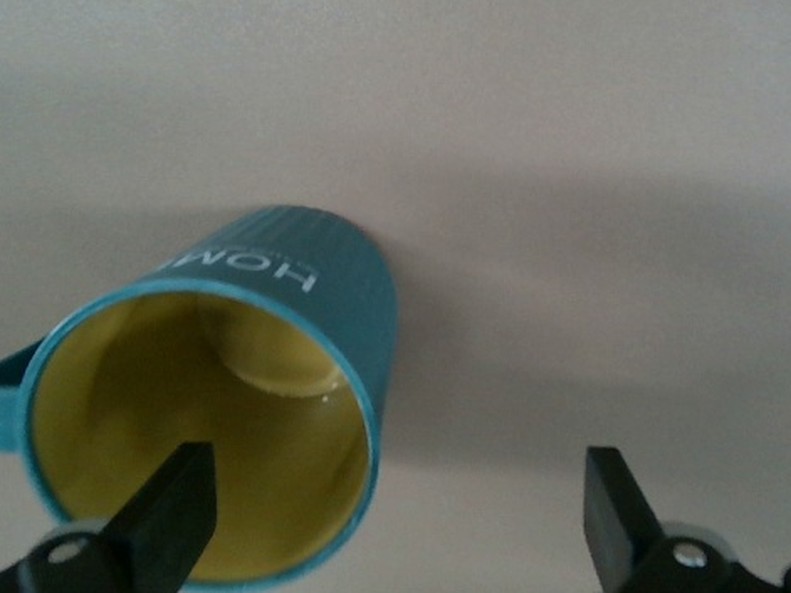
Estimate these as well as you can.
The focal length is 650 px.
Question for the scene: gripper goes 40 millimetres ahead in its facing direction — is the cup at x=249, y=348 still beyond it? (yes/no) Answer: yes
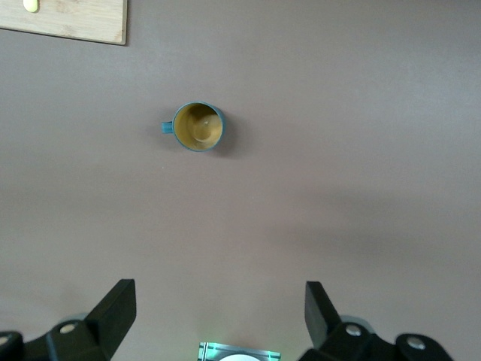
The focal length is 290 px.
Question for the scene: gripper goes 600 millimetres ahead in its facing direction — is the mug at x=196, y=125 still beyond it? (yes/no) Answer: no
